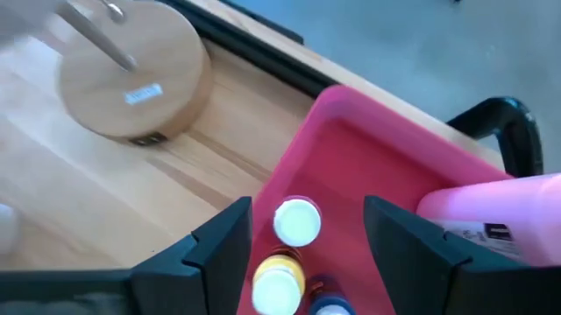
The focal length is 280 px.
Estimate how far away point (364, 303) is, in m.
0.247
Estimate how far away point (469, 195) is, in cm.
18.4
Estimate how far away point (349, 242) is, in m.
0.256
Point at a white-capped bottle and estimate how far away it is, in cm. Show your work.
Pixel: (296, 221)
Opposite edges: (297, 198), (297, 247)
Size in the image = 247 - 198 = 49 px
Physical size ≈ 2.8 cm
Distance = focal length * physical size / size in the image = 280 * 2.8 / 49 = 16.0 cm
